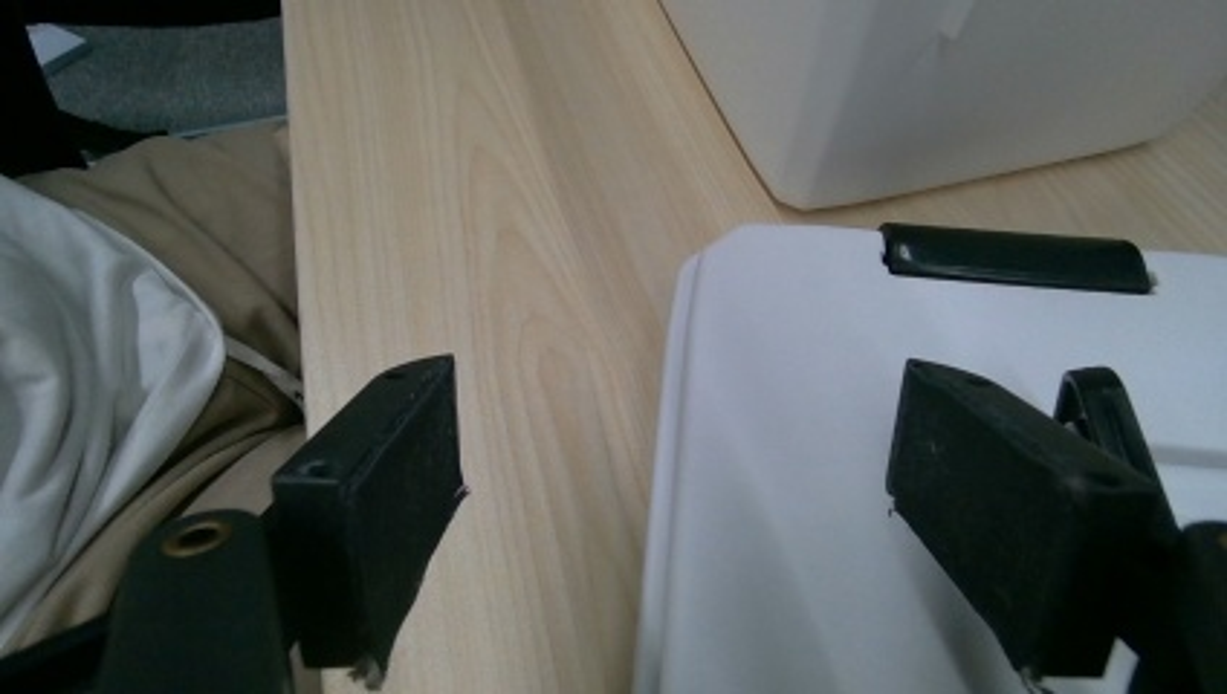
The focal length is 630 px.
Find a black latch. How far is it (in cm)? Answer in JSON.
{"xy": [1014, 258], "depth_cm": 16.8}
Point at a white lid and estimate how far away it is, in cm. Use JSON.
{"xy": [782, 478], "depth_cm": 14.0}
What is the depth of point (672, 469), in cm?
14.9
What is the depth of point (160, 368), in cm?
27.1
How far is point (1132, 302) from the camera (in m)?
0.163
